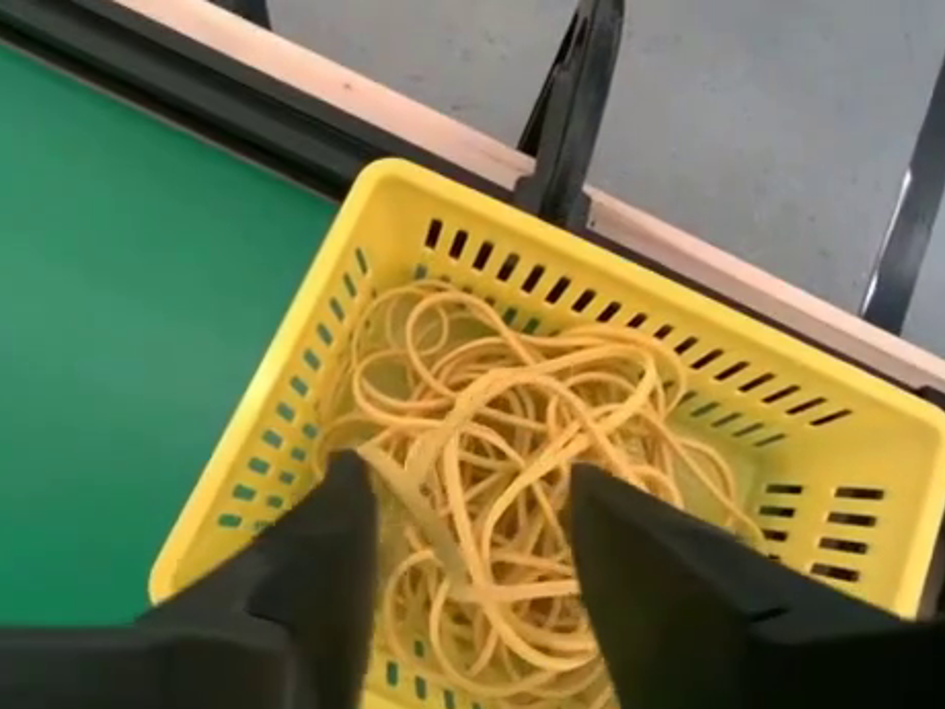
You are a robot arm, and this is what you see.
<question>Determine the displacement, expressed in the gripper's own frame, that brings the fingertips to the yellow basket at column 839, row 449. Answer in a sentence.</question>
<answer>The gripper should go 3.9 in to the right, 0.9 in down and 2.3 in forward.</answer>
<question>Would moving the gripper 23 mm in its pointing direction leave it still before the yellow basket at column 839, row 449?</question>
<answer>yes</answer>
